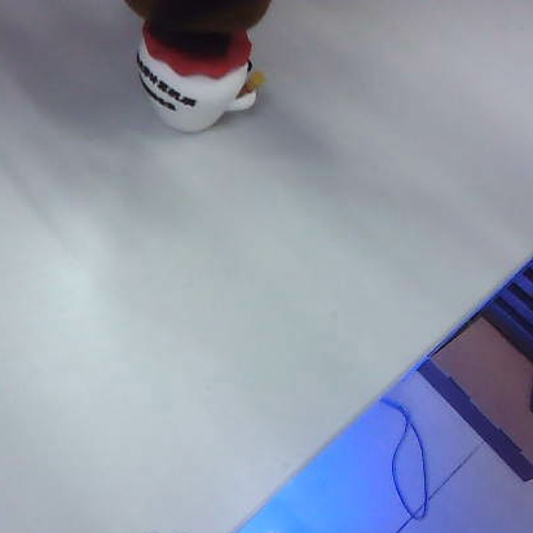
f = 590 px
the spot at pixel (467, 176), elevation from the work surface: 0.0 inches.
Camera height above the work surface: 8.6 inches.
